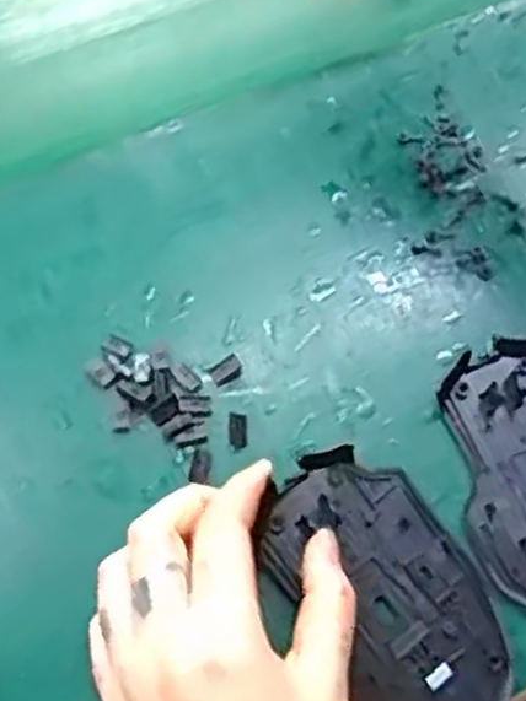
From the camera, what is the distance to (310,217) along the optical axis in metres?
0.416

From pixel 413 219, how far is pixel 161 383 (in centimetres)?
14.5

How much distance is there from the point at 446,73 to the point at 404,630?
277mm

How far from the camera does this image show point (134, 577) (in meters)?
0.316

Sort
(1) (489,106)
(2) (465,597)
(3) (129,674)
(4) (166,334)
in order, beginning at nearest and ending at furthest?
(3) (129,674)
(2) (465,597)
(4) (166,334)
(1) (489,106)

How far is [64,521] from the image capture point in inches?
14.58

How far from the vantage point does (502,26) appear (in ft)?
1.508

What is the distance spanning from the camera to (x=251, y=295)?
40.2 centimetres

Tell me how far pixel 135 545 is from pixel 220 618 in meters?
0.043

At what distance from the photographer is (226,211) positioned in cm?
41.6

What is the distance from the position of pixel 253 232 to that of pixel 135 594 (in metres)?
0.176

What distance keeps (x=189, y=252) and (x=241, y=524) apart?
140 mm

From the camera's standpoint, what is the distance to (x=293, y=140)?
43.0 cm

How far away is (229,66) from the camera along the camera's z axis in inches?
17.92

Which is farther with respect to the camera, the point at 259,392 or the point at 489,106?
the point at 489,106

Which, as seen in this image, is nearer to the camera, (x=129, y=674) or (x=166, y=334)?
(x=129, y=674)

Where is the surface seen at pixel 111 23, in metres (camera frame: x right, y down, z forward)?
(-0.086, -0.185, 0.476)

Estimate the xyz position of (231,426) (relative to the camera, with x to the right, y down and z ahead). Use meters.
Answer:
(-0.013, 0.032, 0.379)

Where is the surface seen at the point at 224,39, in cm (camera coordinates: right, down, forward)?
(-2.2, -17.1, 46.3)

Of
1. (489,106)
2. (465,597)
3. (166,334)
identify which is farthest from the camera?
(489,106)

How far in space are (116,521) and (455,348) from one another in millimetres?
165

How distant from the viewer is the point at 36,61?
46.6 centimetres
